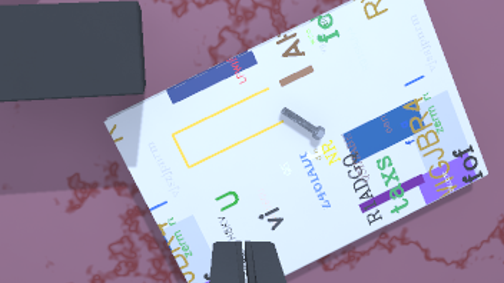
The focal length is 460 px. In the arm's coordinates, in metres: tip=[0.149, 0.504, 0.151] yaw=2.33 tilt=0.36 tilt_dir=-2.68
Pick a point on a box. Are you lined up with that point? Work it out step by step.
Box: at (49, 50)
Going straight down, the gripper lands at: (205, 160)
Gap right in the picture ≈ -0.067 m
Gap up in the picture ≈ 0.056 m
Picture right, in the arm's axes = (cos(yaw), sin(yaw)) = (cos(2.33), sin(2.33)) = (-0.688, 0.725)
Picture up, in the arm's axes = (-sin(yaw), cos(yaw)) = (-0.725, -0.688)
Move = gap right × picture right + gap up × picture up = -0.067 × (-0.688, 0.725) + 0.056 × (-0.725, -0.688) = (0.005, -0.087) m
Goal = tip + move = (0.149, 0.504) + (0.005, -0.087) = (0.154, 0.417) m
Length of the move = √(0.005² + (-0.087)²) = 0.087 m
Lined up (within 0.02 m)? 0.087 ≥ 0.02, so no
